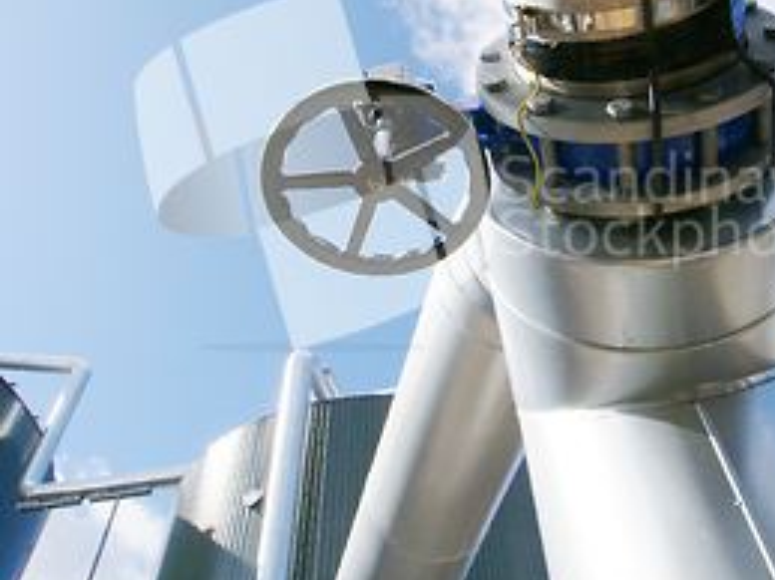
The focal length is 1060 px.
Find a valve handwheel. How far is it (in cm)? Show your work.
Location: (378, 171)
Endpoints: (261, 171), (486, 168)
Size in pixels = sqrt((486 - 261)^2 + (171 - 168)^2) = 225 px
Actual size ≈ 29.0 cm
Depth = focal length * actual size / size in pixels = 1060 * 29.0 / 225 = 136.6 cm
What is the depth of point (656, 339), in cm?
134.5
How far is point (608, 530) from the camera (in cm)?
122.8
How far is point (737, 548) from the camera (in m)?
1.145
